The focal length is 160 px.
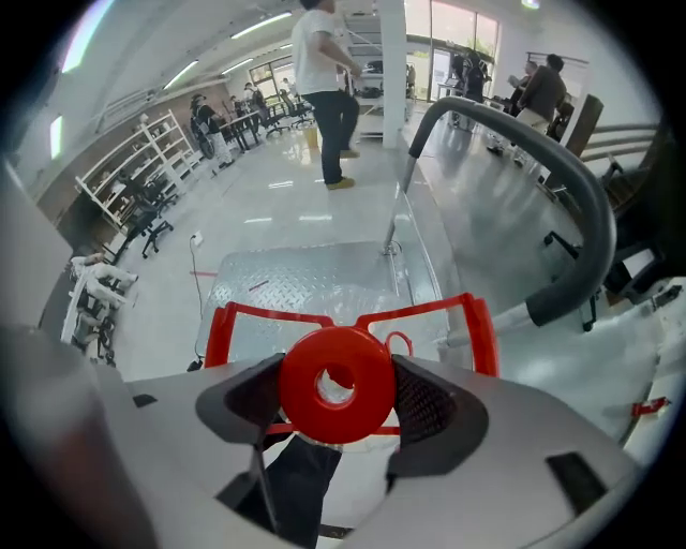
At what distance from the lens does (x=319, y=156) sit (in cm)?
193.6

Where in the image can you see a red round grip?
(336, 384)

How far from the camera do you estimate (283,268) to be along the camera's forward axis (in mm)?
825

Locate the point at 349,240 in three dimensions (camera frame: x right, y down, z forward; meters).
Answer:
(0.059, -0.256, 1.098)

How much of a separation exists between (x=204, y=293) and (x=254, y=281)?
652 millimetres

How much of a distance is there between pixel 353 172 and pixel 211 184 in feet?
8.073

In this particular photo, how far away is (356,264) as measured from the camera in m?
0.794

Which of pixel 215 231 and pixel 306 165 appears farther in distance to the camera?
pixel 306 165

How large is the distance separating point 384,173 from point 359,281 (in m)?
1.409

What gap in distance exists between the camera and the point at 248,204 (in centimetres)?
153.9

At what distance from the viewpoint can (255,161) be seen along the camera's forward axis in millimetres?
2262

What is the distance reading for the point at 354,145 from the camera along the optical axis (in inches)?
79.13

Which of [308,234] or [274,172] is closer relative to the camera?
[308,234]

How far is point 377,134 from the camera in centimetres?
189.1

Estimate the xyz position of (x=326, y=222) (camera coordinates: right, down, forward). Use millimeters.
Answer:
(-116, -431, 1220)

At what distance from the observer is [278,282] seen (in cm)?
78.5

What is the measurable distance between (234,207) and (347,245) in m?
1.558

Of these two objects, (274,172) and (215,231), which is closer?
(215,231)
